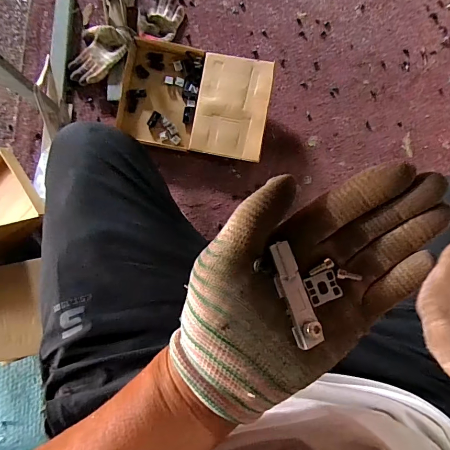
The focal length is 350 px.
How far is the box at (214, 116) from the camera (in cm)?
87.3
